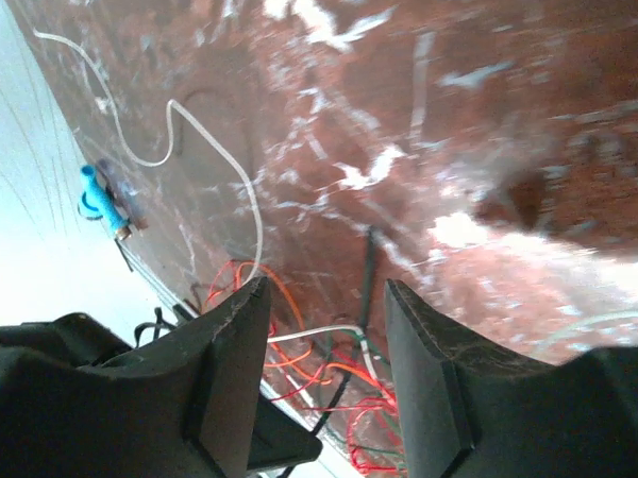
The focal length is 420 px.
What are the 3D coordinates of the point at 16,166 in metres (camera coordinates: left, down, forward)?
(0.427, -0.103, 0.593)

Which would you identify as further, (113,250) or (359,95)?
(113,250)

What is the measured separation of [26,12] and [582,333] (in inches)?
22.26

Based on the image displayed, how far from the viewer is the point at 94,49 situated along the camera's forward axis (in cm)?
34.5

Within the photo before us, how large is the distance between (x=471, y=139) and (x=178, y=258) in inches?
16.59

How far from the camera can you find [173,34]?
236 millimetres

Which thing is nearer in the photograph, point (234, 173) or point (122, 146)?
point (234, 173)

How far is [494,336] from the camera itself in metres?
0.17

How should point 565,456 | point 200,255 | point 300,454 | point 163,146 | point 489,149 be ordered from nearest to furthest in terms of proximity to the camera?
point 565,456
point 489,149
point 300,454
point 163,146
point 200,255

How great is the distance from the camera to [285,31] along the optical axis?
168 mm

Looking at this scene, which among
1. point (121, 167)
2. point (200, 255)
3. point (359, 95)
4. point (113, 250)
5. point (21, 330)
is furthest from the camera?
point (113, 250)

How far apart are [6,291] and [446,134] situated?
761mm

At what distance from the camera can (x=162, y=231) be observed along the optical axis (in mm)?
482

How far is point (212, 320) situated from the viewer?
0.332 feet

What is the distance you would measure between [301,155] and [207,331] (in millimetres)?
127

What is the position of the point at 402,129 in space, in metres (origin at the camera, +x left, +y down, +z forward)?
(-0.030, -0.040, 0.149)

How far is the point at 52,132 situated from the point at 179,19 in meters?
0.49

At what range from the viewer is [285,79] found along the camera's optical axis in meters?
0.18

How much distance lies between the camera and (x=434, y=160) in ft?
0.48

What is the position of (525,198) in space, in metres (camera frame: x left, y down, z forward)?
(-0.064, -0.013, 0.127)

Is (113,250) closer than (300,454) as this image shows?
No

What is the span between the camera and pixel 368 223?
0.19m

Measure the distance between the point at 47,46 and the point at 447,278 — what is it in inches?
19.27
